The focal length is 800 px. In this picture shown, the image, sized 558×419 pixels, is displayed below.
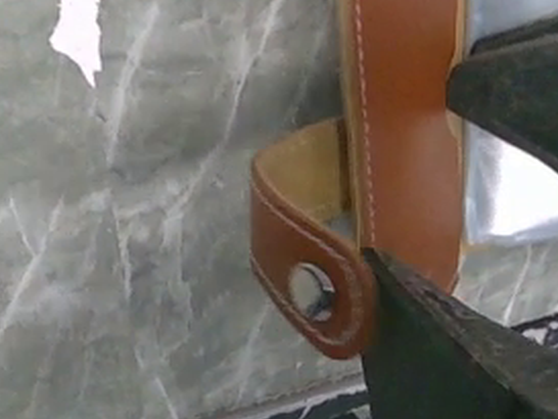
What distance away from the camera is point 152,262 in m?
0.206

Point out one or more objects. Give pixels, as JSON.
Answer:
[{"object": "snap strap", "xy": [307, 272]}]

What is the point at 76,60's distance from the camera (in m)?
0.179

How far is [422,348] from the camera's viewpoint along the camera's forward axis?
0.111m

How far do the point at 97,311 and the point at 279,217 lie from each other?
75 millimetres

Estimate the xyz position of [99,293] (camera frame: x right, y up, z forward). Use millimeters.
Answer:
(-46, -21, 203)

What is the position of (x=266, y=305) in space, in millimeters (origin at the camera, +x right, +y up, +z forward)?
(-4, -26, 225)

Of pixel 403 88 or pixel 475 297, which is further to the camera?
pixel 475 297

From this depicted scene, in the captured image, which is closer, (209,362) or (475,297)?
(209,362)

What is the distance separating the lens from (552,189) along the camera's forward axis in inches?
9.62

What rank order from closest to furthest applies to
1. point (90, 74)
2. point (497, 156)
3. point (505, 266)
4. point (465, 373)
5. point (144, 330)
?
point (465, 373)
point (90, 74)
point (144, 330)
point (497, 156)
point (505, 266)

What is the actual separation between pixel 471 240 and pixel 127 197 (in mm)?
105

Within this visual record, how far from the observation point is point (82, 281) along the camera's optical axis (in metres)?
0.200

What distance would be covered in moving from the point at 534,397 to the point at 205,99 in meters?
0.128

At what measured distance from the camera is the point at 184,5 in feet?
0.607

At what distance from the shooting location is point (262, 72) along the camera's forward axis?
19.9cm

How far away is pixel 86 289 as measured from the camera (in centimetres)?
20.1
